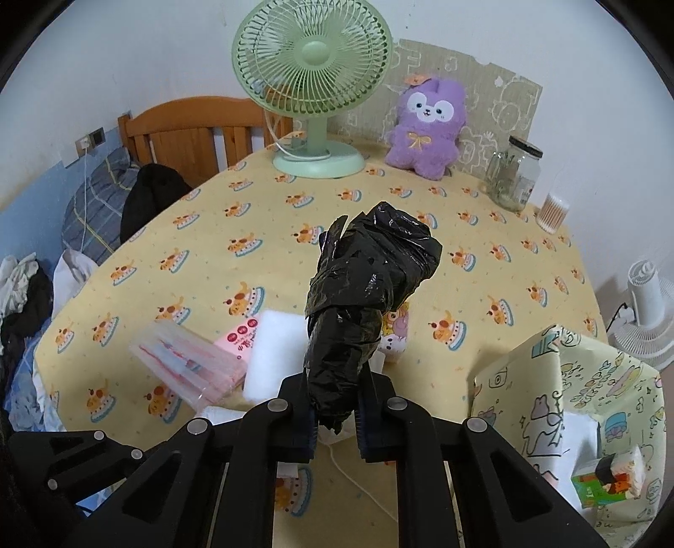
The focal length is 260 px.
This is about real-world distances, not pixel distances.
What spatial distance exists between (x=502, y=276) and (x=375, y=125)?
444 millimetres

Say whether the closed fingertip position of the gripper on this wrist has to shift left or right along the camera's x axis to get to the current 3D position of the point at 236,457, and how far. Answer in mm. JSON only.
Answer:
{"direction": "left", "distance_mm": 27}

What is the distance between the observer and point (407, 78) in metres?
0.393

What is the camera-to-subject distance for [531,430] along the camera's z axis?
0.084m

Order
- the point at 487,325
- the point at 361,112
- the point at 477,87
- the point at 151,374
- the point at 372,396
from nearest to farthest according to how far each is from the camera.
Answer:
the point at 372,396
the point at 151,374
the point at 487,325
the point at 477,87
the point at 361,112

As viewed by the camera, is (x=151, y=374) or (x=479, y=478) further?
(x=151, y=374)

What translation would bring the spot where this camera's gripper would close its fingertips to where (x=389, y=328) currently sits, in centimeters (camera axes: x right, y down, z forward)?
(4.0, -0.7, 6.3)

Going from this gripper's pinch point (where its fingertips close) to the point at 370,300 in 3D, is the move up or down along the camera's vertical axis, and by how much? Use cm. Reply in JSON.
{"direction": "up", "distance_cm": 3.3}

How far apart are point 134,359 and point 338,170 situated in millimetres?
402

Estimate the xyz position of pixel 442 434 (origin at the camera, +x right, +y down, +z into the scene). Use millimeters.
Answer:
(34, 46, 69)

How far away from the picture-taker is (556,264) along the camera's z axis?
1.022 ft

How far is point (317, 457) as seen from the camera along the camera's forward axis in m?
0.148

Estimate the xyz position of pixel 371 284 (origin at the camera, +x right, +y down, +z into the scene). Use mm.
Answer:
(13, -2, 90)

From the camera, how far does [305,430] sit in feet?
0.233

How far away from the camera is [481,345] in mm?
213

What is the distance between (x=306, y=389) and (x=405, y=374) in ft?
0.422

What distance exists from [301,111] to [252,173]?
0.495 feet

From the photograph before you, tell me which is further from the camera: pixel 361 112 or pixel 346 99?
pixel 361 112

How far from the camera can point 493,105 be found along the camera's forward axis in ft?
1.180

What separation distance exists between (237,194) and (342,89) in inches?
8.64

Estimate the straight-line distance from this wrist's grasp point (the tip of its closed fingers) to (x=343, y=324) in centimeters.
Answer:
5.0

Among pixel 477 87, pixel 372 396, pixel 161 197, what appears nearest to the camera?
pixel 372 396

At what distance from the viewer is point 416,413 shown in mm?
73

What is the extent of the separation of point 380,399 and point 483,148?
1.915 ft

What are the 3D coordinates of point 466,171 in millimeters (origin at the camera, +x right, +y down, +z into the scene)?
(300, -267, 495)

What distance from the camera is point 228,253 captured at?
27.2 centimetres

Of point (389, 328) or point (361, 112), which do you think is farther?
point (361, 112)
